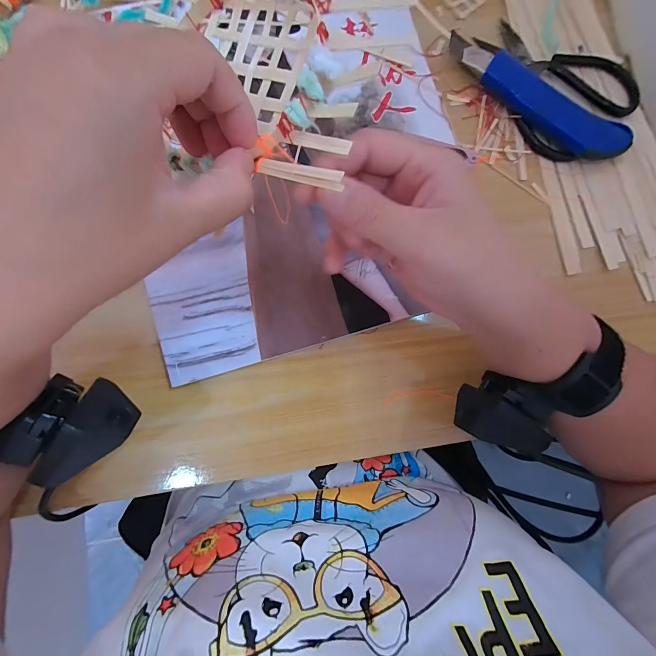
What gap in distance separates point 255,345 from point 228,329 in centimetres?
2.5

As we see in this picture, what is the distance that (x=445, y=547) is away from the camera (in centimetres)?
19.2

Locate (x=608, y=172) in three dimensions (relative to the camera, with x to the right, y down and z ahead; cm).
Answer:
(25.8, -14.3, 30.9)

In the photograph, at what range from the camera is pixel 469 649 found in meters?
0.151

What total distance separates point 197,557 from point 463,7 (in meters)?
0.509

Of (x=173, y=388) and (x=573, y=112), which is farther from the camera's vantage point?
(x=573, y=112)

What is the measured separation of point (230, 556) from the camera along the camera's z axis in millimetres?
195

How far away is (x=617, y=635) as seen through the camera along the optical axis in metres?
0.157

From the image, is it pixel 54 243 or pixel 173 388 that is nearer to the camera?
pixel 54 243

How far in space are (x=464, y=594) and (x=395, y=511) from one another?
56 mm

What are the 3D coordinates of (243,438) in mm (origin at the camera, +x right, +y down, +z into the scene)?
(-65, 85, 259)

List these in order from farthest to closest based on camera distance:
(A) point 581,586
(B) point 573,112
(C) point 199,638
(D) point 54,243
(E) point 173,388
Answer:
(B) point 573,112, (E) point 173,388, (A) point 581,586, (C) point 199,638, (D) point 54,243

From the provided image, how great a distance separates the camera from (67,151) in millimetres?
95

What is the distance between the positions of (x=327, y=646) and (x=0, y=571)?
21.2 centimetres

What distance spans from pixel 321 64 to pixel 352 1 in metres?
0.252

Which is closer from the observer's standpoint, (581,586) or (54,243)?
(54,243)

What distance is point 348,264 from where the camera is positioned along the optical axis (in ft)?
0.930

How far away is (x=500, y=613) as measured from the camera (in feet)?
0.549

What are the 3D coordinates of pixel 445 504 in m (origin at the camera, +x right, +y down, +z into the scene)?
(0.078, 0.117, 0.223)

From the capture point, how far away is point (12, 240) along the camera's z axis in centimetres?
9.7

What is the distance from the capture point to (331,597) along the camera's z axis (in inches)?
6.73

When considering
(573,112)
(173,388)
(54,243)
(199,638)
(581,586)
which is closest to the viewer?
(54,243)

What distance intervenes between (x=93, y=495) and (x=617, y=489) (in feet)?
1.264
